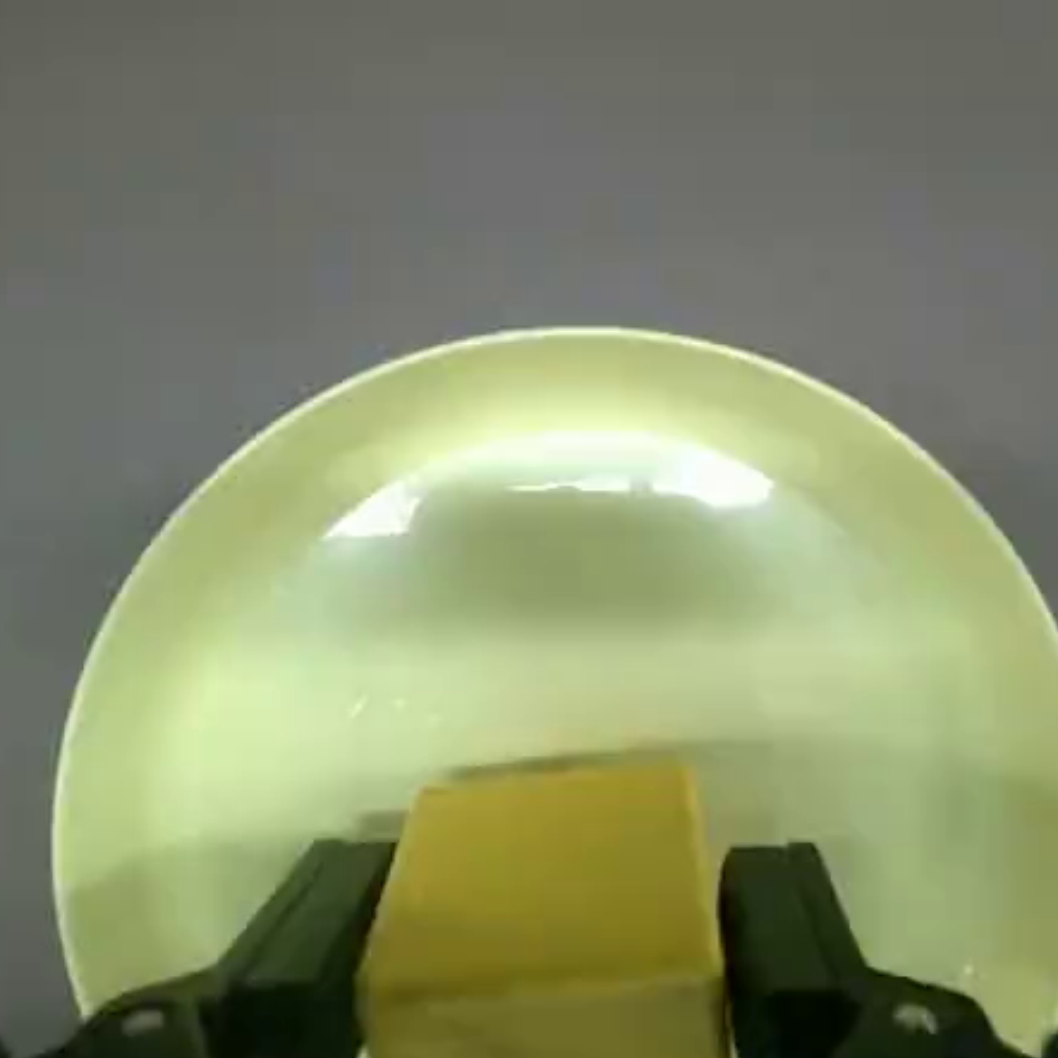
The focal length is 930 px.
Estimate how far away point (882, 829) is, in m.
0.181
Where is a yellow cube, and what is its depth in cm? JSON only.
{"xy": [542, 910], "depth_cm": 12.2}
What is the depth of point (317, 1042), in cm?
10.7
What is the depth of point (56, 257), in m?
0.173
